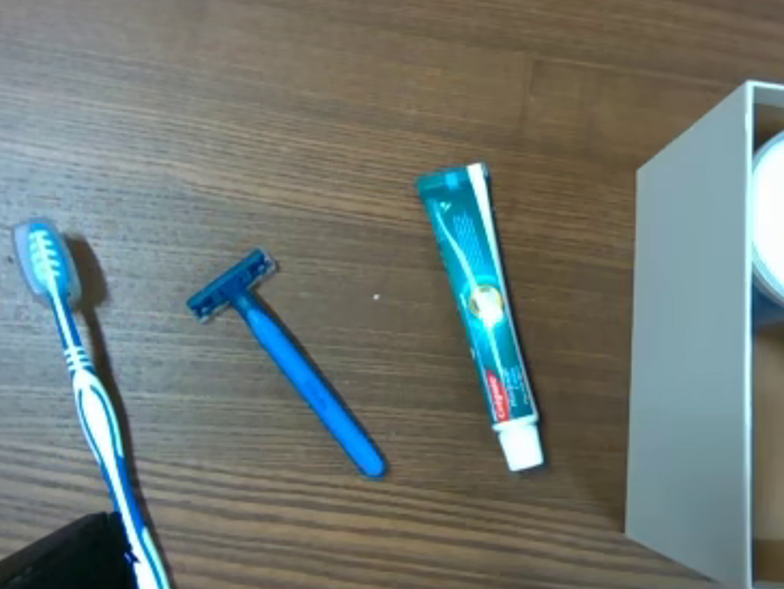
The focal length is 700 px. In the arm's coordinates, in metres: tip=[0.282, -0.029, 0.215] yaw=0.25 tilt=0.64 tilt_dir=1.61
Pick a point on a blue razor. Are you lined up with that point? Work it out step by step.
Blue razor: at (224, 293)
Where the gripper would land if lowered vertically: (386, 457)
Error right in the picture ≈ -0.074 m
Error up in the picture ≈ 0.070 m
Picture right, in the arm's axes = (cos(yaw), sin(yaw)) = (cos(0.25), sin(0.25)) = (0.969, 0.247)
Picture up, in the arm's axes = (-sin(yaw), cos(yaw)) = (-0.247, 0.969)
Move = error right * picture right + error up * picture up = -0.074 * (0.969, 0.247) + 0.070 * (-0.247, 0.969) = (-0.089, 0.050) m
Goal = tip + move = (0.282, -0.029) + (-0.089, 0.050) = (0.193, 0.021) m
Distance to move = sqrt((-0.089)^2 + 0.050^2) = 0.102 m
Lined up (within 0.02 m)? 0.102 >= 0.02, so no
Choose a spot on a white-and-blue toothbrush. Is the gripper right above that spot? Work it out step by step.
White-and-blue toothbrush: at (44, 256)
Where the gripper would land if lowered vertically: (386, 457)
Error right in the picture ≈ -0.144 m
Error up in the picture ≈ 0.081 m
Picture right, in the arm's axes = (cos(yaw), sin(yaw)) = (cos(0.25), sin(0.25)) = (0.969, 0.247)
Picture up, in the arm's axes = (-sin(yaw), cos(yaw)) = (-0.247, 0.969)
Move = error right * picture right + error up * picture up = -0.144 * (0.969, 0.247) + 0.081 * (-0.247, 0.969) = (-0.160, 0.043) m
Goal = tip + move = (0.282, -0.029) + (-0.160, 0.043) = (0.122, 0.014) m
Distance to move = sqrt((-0.160)^2 + 0.043^2) = 0.166 m
Lined up (within 0.02 m)? 0.166 >= 0.02, so no
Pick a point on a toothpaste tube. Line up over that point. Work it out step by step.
Toothpaste tube: at (454, 192)
Where the gripper would land if lowered vertically: (386, 457)
Error right in the picture ≈ 0.028 m
Error up in the picture ≈ 0.124 m
Picture right, in the arm's axes = (cos(yaw), sin(yaw)) = (cos(0.25), sin(0.25)) = (0.969, 0.247)
Picture up, in the arm's axes = (-sin(yaw), cos(yaw)) = (-0.247, 0.969)
Move = error right * picture right + error up * picture up = 0.028 * (0.969, 0.247) + 0.124 * (-0.247, 0.969) = (-0.003, 0.127) m
Goal = tip + move = (0.282, -0.029) + (-0.003, 0.127) = (0.279, 0.098) m
Distance to move = sqrt((-0.003)^2 + 0.127^2) = 0.127 m
Lined up before moving (within 0.02 m)? 0.127 >= 0.02, so no
